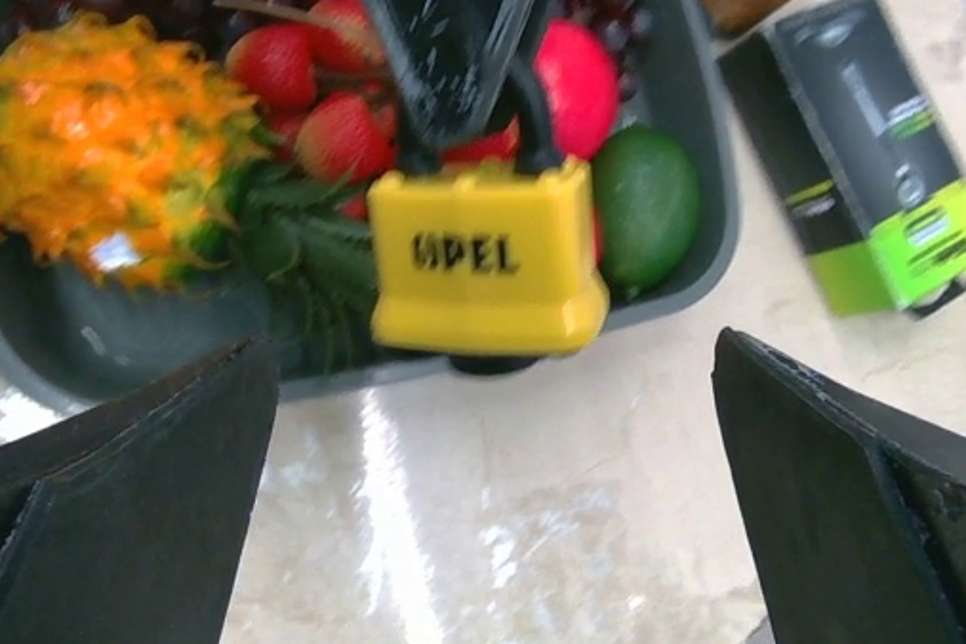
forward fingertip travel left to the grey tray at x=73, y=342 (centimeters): 10
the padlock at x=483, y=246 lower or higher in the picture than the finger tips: higher
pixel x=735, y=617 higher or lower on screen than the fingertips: lower
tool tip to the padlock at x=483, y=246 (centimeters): 2
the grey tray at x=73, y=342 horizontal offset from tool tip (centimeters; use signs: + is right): -19
